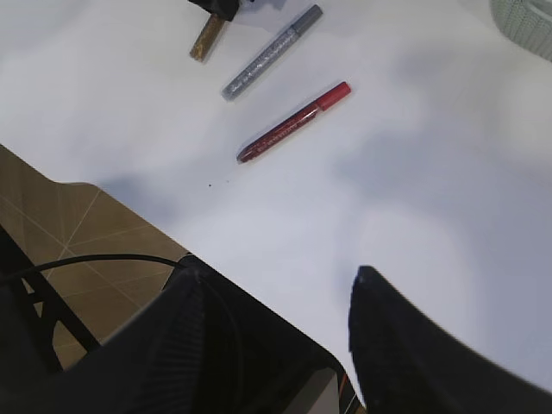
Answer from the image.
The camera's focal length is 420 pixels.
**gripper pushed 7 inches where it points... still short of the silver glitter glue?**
Yes

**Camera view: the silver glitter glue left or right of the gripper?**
Right

